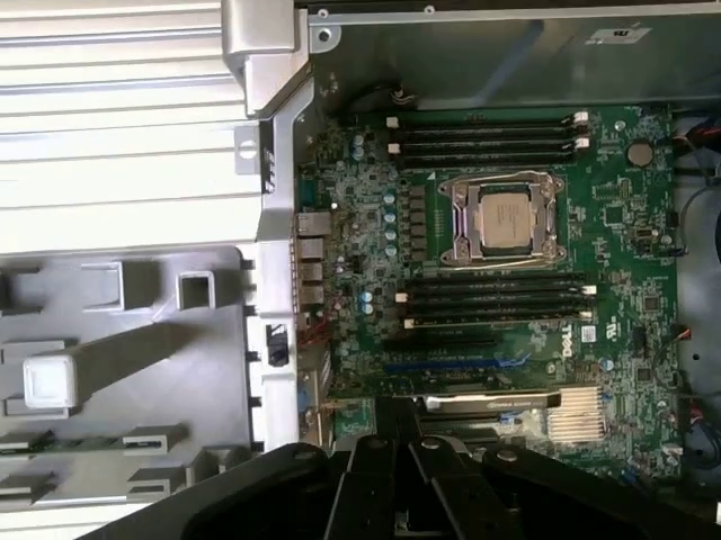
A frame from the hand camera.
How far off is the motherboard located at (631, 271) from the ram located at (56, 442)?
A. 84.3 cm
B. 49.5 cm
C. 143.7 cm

B

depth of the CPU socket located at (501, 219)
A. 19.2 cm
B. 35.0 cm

B

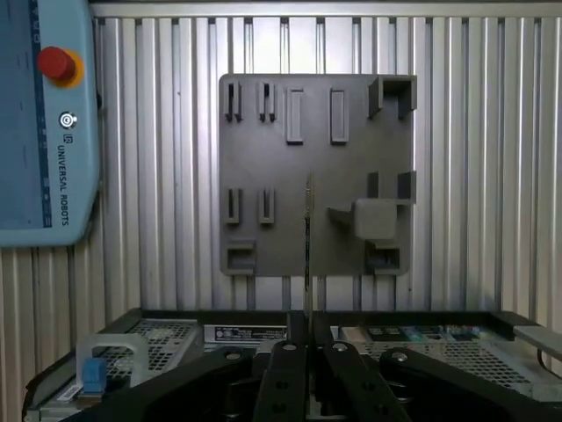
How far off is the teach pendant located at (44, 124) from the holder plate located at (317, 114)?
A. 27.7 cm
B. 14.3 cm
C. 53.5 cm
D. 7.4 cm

A

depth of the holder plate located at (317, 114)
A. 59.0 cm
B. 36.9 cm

B

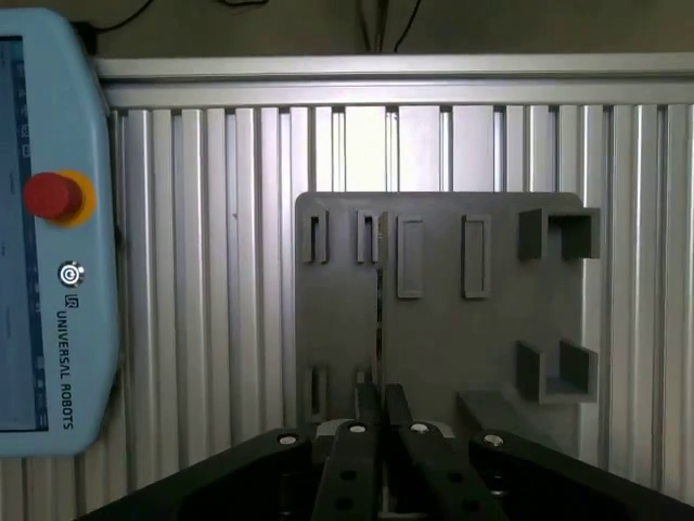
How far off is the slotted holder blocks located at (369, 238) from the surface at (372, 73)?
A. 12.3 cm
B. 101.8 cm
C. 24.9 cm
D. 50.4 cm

A

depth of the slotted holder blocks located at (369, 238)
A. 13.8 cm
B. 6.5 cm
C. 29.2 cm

C

